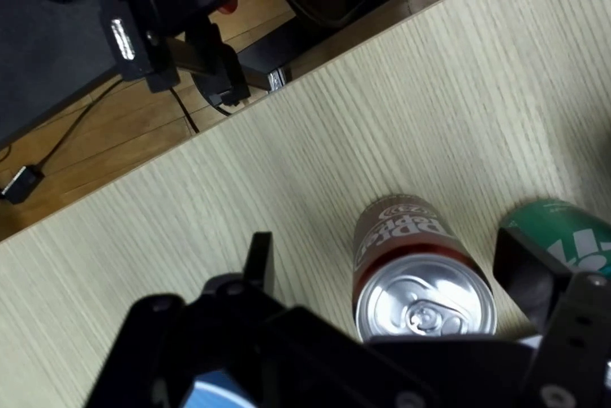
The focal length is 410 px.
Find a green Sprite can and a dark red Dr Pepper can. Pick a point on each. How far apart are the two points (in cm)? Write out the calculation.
Green Sprite can: at (585, 238), depth: about 18.6 cm
Dark red Dr Pepper can: at (405, 238), depth: about 17.2 cm
Offset across the image: about 8.4 cm
Depth offset = 18.6 - 17.2 = 1.4 cm
Distance = sqrt(offset across the image^2 + depth offset^2) = sqrt(8.4^2 + 1.4^2) = 8.5 cm
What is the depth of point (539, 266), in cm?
13.1
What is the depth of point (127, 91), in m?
1.122
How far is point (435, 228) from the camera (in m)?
0.188
